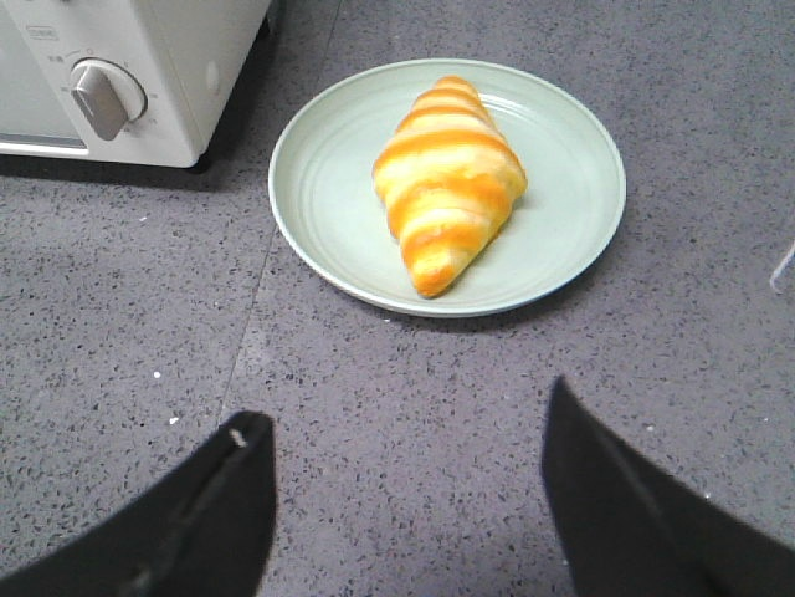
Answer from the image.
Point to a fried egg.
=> I can't spot any fried egg.
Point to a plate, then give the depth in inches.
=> (324, 200), 14.2 inches
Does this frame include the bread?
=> yes
